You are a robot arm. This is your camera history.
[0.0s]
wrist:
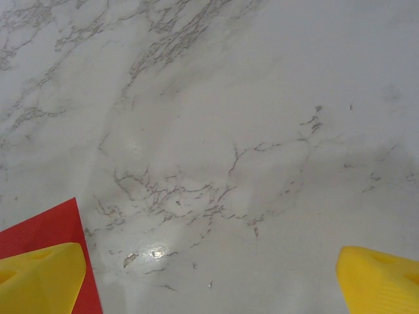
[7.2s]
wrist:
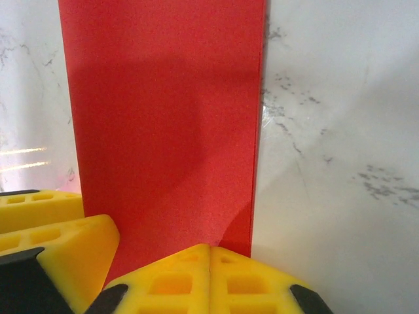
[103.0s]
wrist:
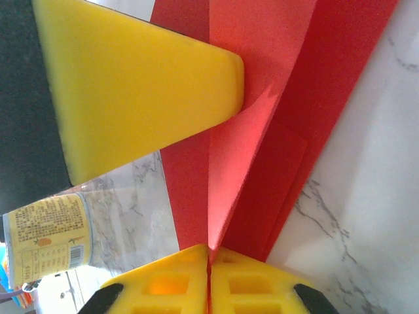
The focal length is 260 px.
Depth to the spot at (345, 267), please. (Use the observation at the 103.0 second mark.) It's roughly 0.063 m from the lens.
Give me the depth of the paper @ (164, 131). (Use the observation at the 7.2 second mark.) The paper @ (164, 131) sits about 0.097 m away.
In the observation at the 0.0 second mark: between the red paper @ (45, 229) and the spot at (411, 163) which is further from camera The red paper @ (45, 229) is farther.
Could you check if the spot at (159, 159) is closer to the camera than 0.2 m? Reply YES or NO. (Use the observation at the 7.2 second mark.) YES
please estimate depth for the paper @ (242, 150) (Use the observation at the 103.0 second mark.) Looks like 0.070 m.
